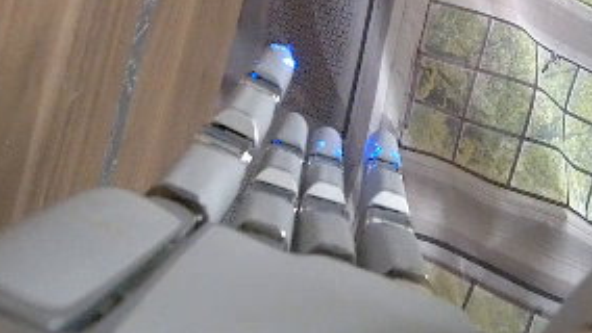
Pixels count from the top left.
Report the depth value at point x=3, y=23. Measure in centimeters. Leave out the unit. 19.7
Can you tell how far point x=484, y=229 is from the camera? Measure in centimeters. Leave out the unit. 52.0
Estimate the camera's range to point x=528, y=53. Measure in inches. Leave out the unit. 18.7
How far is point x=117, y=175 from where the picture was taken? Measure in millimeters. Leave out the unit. 347
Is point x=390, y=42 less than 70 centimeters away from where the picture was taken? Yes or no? yes
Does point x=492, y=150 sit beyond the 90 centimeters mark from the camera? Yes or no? no
